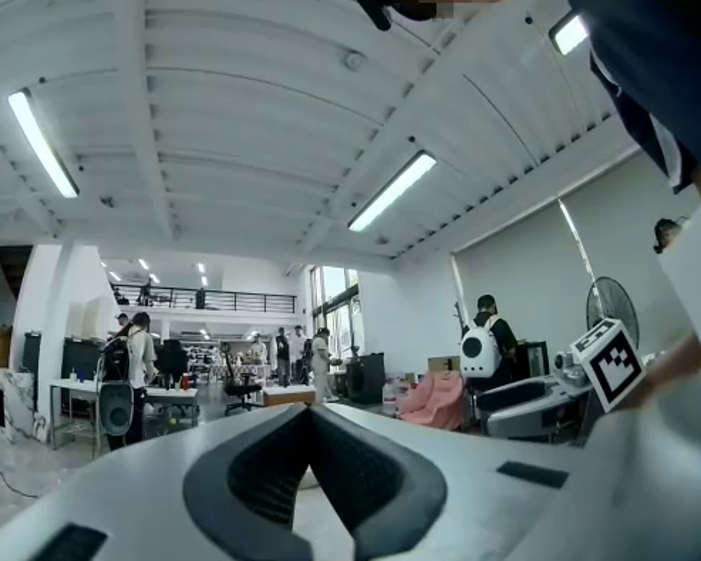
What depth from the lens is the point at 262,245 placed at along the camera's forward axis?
3.04m

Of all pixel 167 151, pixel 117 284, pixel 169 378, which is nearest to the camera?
pixel 167 151

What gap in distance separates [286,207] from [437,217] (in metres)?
2.19

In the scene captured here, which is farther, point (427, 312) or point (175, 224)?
point (427, 312)

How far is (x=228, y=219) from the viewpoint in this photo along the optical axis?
2.51 metres

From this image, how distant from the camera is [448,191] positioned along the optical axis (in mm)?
2645

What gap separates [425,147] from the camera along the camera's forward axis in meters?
1.97

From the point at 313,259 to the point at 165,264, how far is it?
3659 millimetres

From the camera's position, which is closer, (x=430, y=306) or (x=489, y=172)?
(x=489, y=172)

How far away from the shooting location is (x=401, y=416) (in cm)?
222.1

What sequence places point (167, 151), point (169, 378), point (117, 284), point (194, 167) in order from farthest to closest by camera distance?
point (117, 284) → point (169, 378) → point (194, 167) → point (167, 151)

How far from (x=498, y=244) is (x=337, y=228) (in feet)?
7.92

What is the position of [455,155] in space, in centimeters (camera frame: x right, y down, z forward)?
(115.0, -131.4, 209.5)

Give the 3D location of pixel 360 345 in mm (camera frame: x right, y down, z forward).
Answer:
(264, 1536, 5001)

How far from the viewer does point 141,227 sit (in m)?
2.06

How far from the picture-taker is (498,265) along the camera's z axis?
300.8 centimetres

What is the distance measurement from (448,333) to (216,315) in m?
4.79

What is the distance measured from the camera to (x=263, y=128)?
1514 mm

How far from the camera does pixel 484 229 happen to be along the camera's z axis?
2977 mm

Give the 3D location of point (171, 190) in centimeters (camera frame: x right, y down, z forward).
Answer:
(-191.8, -106.6, 177.6)

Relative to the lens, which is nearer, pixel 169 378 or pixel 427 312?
pixel 169 378

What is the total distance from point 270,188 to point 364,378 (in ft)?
10.99

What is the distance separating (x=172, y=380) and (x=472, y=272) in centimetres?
482.5
